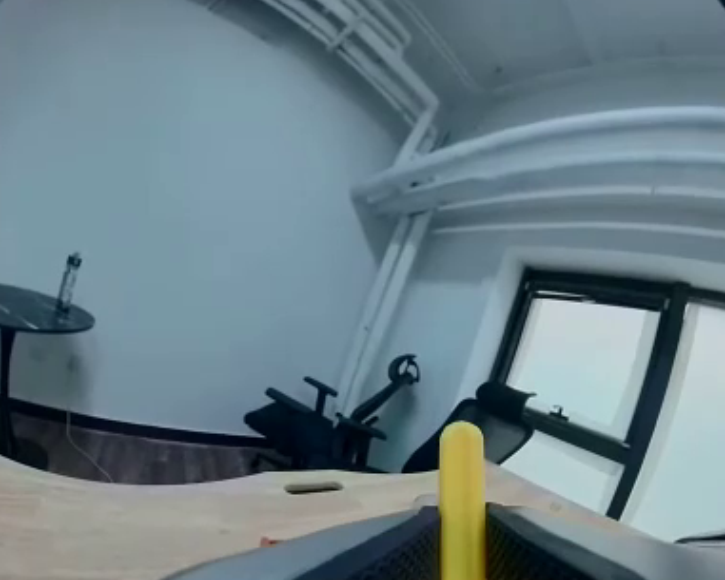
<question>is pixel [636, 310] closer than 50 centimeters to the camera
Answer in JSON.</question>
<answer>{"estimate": false}</answer>
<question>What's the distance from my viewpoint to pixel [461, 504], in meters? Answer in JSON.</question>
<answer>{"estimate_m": 0.072}</answer>
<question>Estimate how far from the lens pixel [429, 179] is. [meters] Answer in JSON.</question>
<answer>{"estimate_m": 1.948}</answer>
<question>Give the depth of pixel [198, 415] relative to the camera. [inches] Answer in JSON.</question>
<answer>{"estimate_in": 67.1}</answer>
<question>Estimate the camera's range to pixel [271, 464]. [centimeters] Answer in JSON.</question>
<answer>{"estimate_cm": 169.5}</answer>
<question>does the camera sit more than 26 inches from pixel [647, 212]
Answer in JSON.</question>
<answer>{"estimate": true}</answer>
